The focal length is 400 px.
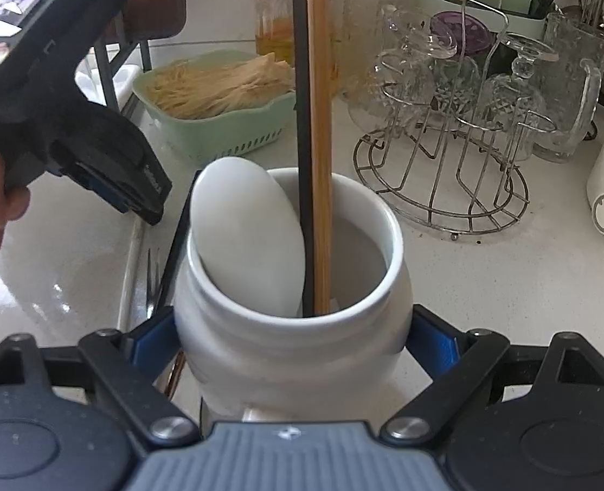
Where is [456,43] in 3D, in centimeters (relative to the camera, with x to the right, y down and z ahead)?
(12.8, -16.3, 28.0)

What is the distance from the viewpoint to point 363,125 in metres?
0.412

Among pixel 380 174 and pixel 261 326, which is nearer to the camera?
pixel 261 326

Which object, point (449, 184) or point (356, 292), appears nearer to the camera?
point (356, 292)

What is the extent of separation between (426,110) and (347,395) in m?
0.301

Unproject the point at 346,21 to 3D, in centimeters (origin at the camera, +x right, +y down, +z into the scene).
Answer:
(5.2, -24.9, 39.9)

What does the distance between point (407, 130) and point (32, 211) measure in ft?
1.199

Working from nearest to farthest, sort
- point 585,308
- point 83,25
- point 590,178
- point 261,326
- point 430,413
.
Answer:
point 430,413 < point 261,326 < point 83,25 < point 585,308 < point 590,178

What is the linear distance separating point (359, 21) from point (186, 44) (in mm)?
237

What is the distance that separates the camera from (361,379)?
0.105 meters

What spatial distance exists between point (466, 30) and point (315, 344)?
30.5cm

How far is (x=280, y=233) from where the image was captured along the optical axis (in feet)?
0.347

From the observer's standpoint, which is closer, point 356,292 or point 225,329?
point 225,329

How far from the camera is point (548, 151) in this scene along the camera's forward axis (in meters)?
0.382

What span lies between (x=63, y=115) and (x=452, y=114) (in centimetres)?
32.3

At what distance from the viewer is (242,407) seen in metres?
0.106

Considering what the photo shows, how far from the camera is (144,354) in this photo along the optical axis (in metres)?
0.097

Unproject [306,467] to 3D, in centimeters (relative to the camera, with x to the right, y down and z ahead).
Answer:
(0.1, 3.1, 5.1)

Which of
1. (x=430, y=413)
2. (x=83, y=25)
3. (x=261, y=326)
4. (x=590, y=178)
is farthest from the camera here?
(x=590, y=178)

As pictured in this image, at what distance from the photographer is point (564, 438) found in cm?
4.9

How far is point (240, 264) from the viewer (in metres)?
0.101

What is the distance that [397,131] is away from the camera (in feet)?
1.275

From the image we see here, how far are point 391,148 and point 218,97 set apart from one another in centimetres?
17.3
